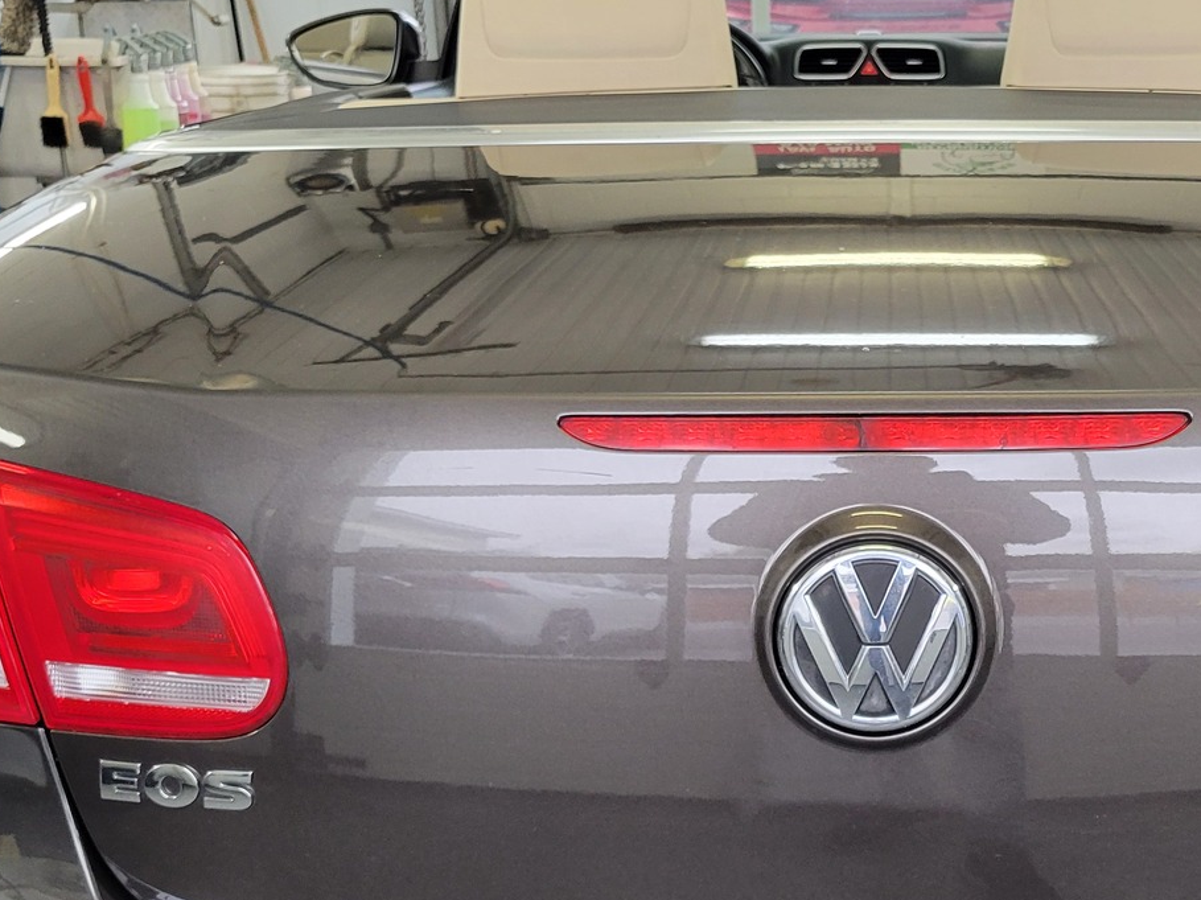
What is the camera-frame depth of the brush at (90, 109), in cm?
541.8
